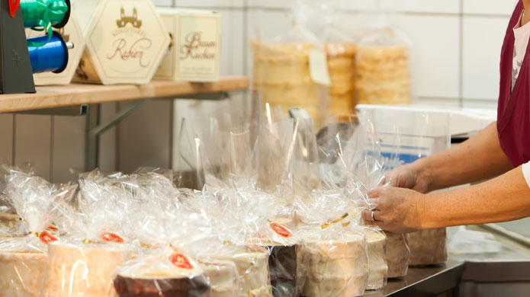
Q1. In the real world, how long is the box with 'baum kuchen' text near 191,45? Tell me briefly.
A1. Judging from the image, the box with 'baum kuchen' text near 191,45 is about 0.16 meters long.

Q2. Actual length of the small paper tag near 319,67, please. Tell me briefly.
A2. The object referred to as the small paper tag near 319,67 is roughly 0.09 meters long.

Q3. Quick one: is the small paper tag near 319,67 under 0.1 meters wide? Yes or no?
A3. Yes

Q4. Looking at this photo, what's the depth of the cake in plastic bag near 377,259? Tell me briefly.
A4. The distance from the camera to the cake in plastic bag near 377,259 is 1.82 meters.

